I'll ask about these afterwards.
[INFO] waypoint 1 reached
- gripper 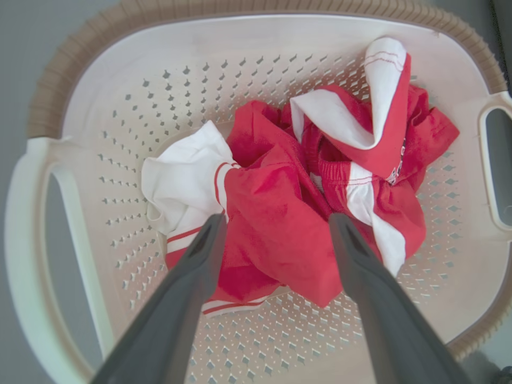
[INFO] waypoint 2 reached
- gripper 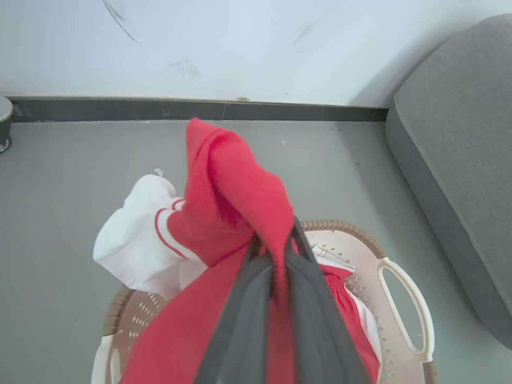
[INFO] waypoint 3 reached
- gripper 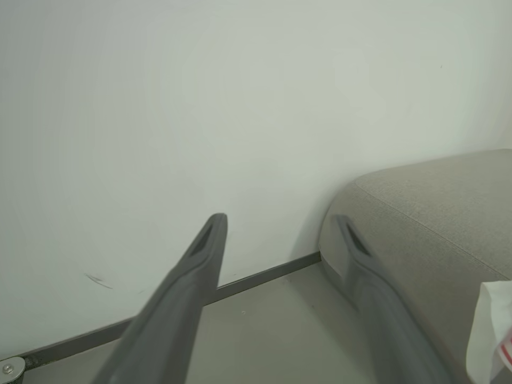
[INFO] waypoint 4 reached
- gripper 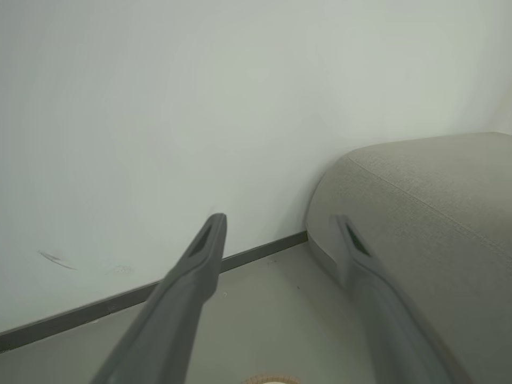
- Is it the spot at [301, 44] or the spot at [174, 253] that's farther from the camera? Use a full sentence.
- Out of the spot at [301, 44] and the spot at [174, 253], the one further from the camera is the spot at [174, 253].
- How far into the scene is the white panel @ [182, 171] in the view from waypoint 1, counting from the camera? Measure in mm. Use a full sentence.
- Seen from the camera, the white panel @ [182, 171] in the view from waypoint 1 lies at a depth of 201 mm.
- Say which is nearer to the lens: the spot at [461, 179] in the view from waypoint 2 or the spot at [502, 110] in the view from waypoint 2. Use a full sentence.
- When the spot at [461, 179] in the view from waypoint 2 and the spot at [502, 110] in the view from waypoint 2 are compared by distance to the camera, the closer is the spot at [502, 110] in the view from waypoint 2.
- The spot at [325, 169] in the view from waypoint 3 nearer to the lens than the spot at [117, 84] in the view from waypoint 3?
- no
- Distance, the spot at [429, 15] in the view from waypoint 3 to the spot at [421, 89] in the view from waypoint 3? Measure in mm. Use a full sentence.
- From the spot at [429, 15] in the view from waypoint 3 to the spot at [421, 89] in the view from waypoint 3 it is 172 mm.
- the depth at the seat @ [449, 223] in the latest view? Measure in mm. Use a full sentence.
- The distance from the camera to the seat @ [449, 223] in the latest view is 382 mm.
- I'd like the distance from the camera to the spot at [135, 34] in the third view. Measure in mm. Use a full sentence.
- Relative to the camera, the spot at [135, 34] in the third view sits at a depth of 359 mm.
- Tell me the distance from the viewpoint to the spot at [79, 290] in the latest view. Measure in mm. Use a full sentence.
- The spot at [79, 290] in the latest view has a depth from the camera of 498 mm.
